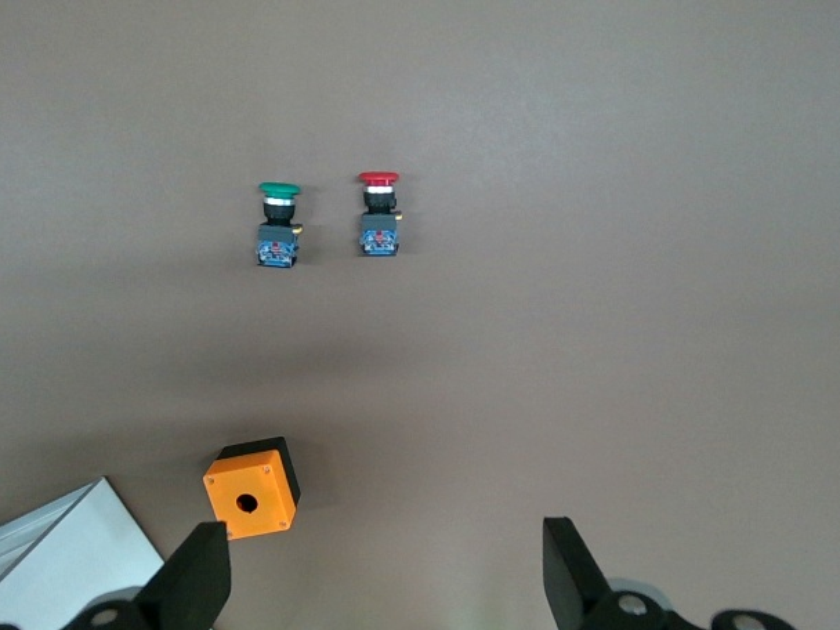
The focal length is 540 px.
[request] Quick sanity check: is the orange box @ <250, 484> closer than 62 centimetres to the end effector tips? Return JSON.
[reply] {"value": true}
